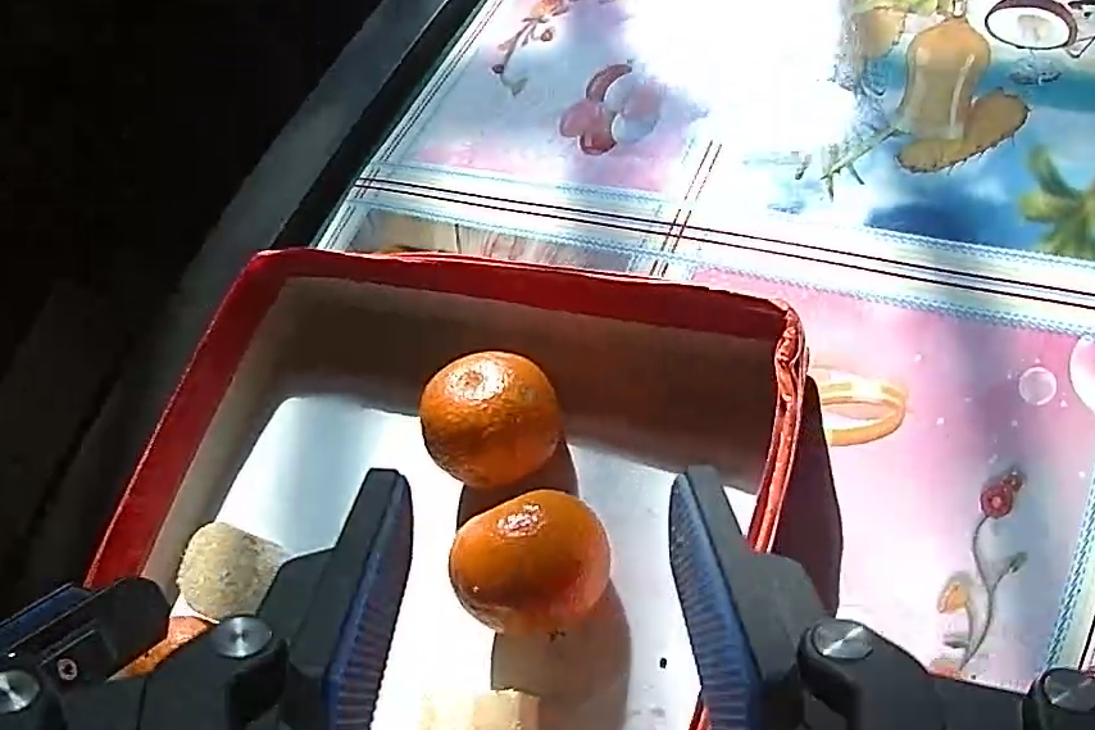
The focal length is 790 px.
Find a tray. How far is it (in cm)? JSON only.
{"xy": [305, 377], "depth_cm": 27.1}
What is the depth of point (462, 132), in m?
0.31
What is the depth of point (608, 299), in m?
0.20
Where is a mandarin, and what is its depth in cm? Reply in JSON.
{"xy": [491, 407], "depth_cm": 19.2}
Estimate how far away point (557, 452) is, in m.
0.21
